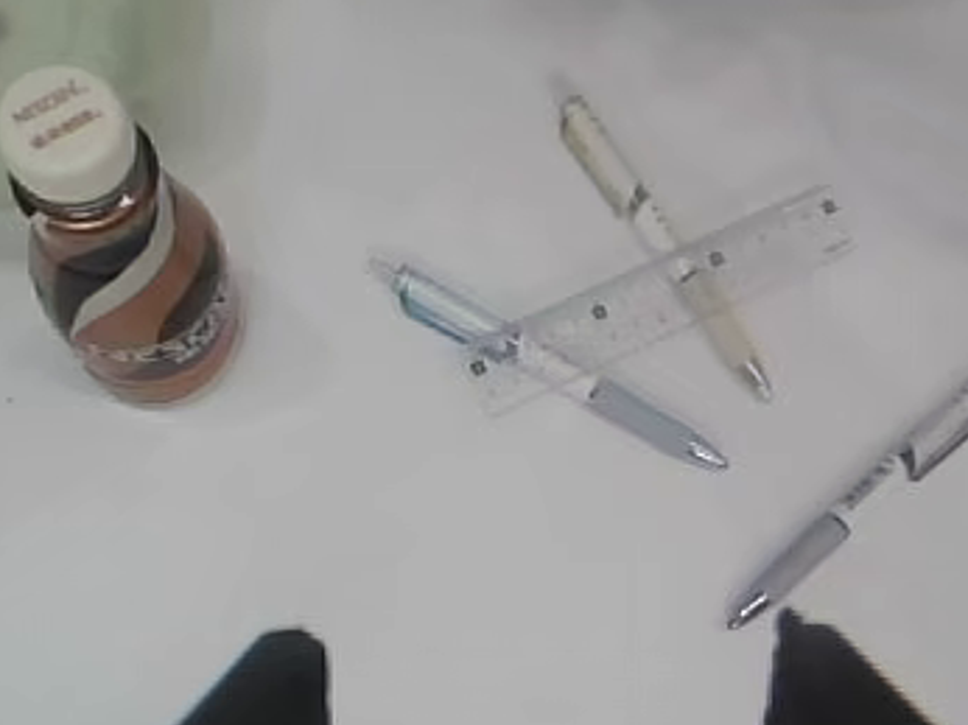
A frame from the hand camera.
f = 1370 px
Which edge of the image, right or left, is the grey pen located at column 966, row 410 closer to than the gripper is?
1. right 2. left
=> 1
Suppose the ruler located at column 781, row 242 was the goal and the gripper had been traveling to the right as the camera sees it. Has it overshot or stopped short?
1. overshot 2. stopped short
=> 2
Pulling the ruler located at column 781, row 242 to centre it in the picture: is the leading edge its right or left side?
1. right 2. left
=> 2
